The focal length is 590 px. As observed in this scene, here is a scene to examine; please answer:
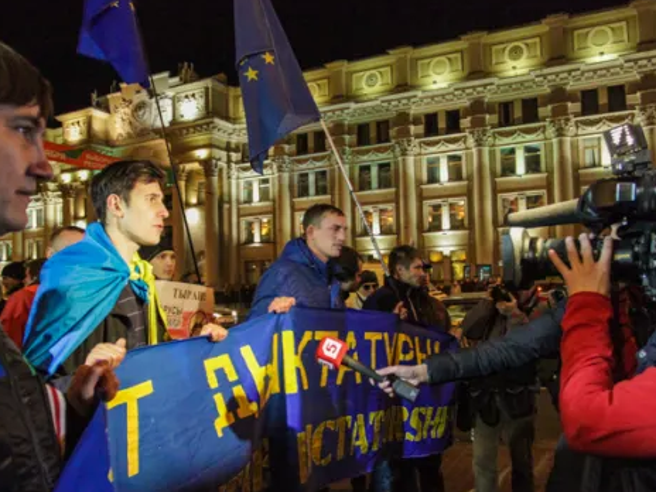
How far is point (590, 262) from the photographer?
240 centimetres

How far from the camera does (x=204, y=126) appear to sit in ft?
189

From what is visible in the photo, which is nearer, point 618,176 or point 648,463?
point 648,463

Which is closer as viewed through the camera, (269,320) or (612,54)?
(269,320)

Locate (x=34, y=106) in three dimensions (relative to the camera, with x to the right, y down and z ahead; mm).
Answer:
(-742, -351, 1475)

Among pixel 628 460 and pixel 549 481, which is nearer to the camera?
pixel 628 460

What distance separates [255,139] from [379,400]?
3.08 m

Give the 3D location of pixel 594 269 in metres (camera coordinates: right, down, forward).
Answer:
(1.06, 0.10, 2.37)

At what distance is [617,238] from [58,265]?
9.30ft

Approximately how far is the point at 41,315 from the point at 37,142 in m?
1.89

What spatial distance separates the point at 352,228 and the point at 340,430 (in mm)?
44003

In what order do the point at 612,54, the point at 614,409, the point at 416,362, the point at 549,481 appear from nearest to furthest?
the point at 614,409 → the point at 549,481 → the point at 416,362 → the point at 612,54

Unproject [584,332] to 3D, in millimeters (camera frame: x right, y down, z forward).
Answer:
(959, 327, 2206)

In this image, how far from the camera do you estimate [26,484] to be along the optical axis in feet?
4.06

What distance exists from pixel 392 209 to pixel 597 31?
20184 mm

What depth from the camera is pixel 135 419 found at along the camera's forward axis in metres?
2.44

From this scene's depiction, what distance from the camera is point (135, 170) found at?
3.63 m

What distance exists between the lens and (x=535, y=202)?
147 ft

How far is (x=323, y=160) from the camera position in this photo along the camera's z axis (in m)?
52.9

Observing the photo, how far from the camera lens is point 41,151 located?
156cm

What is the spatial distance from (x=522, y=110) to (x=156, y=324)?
47414 mm

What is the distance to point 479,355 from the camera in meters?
3.24

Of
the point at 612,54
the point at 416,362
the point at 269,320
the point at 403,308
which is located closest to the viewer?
the point at 269,320
